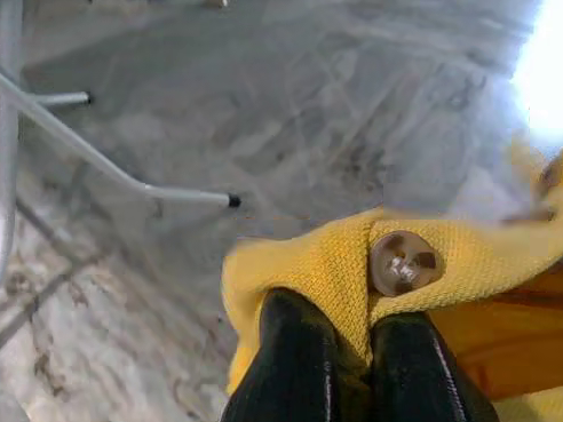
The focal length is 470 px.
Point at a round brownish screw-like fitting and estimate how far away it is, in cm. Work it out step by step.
Location: (405, 263)
Edges: (370, 272), (434, 251)
Size in pixels = sqrt((434 - 370)^2 + (272 - 251)^2) = 67 px
True size: about 1.2 cm
Distance from the camera = focal length * true size / size in pixels = 470 * 1.2 / 67 = 8.4 cm
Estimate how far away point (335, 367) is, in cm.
6.8
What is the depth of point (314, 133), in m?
1.224
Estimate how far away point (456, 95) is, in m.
1.410
